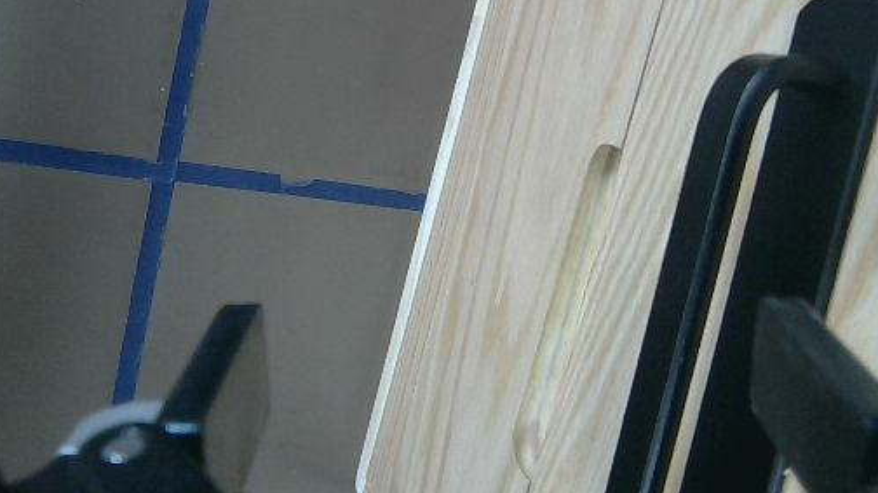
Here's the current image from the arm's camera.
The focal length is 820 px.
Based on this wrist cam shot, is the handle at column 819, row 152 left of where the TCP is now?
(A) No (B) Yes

A

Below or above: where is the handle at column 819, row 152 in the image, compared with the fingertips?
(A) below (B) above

B

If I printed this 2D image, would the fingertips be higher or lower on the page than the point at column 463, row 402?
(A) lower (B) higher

B

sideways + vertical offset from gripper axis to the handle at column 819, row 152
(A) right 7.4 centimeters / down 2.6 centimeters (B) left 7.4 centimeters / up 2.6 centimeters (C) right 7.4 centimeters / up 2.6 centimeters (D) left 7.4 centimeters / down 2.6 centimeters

C

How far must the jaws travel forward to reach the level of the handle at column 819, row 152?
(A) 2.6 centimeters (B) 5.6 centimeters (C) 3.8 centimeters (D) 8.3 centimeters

C

